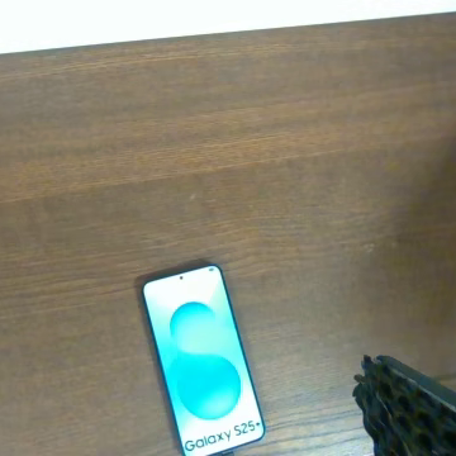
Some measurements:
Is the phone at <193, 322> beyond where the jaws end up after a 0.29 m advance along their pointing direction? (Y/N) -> N.
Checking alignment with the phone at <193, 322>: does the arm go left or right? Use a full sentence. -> Compared with the jaws, the phone at <193, 322> is off to the right.
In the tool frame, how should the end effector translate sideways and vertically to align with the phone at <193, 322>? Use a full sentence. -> To line the gripper up with the phone at <193, 322> in its own frame, it should move 0.013 m right and 0.164 m down.
